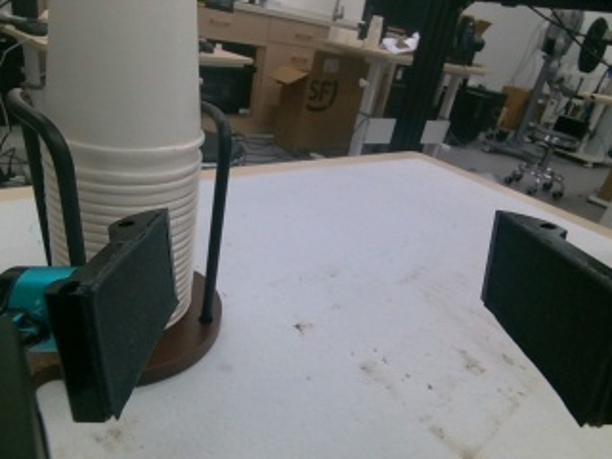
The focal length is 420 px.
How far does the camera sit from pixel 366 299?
0.321 meters

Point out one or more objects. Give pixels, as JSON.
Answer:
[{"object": "black wire uprights", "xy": [217, 213]}]

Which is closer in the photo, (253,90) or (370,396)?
(370,396)

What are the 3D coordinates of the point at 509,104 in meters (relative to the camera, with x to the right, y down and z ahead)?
(2.329, -1.437, 4.808)

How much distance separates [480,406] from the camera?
246 mm

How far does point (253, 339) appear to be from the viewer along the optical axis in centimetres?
25.9

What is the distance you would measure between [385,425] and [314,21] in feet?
10.335

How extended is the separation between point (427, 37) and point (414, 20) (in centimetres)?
160.1

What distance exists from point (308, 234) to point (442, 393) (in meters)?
0.193

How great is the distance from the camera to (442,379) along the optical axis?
26.0cm

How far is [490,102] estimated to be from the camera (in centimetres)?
431.5

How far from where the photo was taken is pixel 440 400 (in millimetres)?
244

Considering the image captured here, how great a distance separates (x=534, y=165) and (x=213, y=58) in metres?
3.052

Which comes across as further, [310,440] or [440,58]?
[440,58]

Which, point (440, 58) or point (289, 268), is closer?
point (289, 268)

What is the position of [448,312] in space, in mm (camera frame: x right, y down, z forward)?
(111, 65, 326)

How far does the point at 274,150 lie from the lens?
9.207 feet

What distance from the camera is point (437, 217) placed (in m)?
0.503
